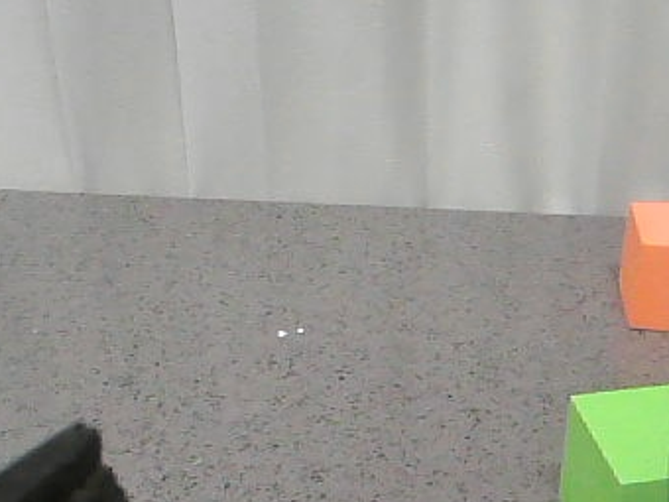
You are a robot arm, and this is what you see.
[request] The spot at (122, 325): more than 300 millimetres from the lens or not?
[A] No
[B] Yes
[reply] B
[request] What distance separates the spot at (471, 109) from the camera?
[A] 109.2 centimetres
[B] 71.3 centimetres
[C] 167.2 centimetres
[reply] B
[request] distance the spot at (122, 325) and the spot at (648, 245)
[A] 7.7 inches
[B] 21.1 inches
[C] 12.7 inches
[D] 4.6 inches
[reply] C
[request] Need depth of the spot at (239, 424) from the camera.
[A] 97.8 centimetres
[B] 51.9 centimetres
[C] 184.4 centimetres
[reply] B
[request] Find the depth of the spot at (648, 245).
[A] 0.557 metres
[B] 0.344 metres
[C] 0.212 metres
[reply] A
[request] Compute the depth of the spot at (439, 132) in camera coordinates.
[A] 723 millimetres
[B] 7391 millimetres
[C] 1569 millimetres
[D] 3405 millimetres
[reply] A
